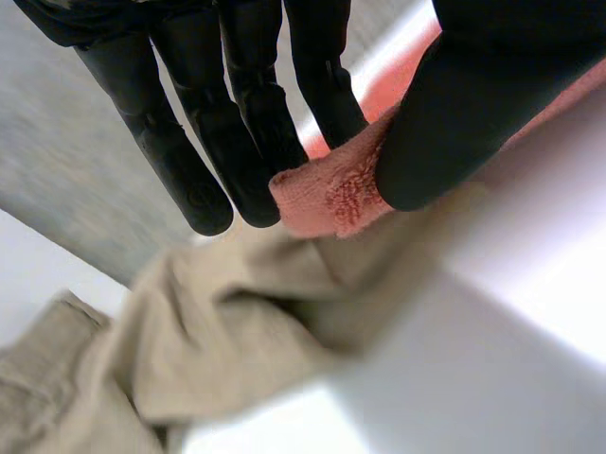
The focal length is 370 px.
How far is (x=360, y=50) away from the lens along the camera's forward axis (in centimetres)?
61.7

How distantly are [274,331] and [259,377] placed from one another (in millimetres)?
30

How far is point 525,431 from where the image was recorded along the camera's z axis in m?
0.139

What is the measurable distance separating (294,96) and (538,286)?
52.2 centimetres

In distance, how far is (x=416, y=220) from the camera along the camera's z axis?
23.1 centimetres

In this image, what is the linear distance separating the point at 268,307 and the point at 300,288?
0.026 meters

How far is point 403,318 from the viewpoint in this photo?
8.19 inches

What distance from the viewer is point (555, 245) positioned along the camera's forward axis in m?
0.175

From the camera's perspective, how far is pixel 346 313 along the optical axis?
22.5 centimetres

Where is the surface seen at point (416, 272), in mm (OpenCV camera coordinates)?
(65, 25, 216)

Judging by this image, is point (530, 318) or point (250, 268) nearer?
point (530, 318)

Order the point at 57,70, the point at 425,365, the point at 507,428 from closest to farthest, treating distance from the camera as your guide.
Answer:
the point at 507,428
the point at 425,365
the point at 57,70

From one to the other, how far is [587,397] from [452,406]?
0.050 metres

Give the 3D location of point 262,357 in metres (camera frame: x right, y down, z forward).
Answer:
(-0.024, 0.076, 0.220)

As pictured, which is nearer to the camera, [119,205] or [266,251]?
[266,251]

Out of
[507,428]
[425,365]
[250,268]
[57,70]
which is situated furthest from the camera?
[57,70]

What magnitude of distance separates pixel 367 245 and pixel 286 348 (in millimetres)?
81

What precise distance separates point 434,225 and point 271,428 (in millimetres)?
158

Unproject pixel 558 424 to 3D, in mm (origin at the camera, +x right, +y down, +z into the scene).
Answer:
(93, 71, 134)

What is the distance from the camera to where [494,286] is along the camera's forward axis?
0.184m

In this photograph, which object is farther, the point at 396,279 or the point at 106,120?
the point at 106,120

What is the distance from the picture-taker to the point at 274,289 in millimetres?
219

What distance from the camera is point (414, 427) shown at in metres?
0.168
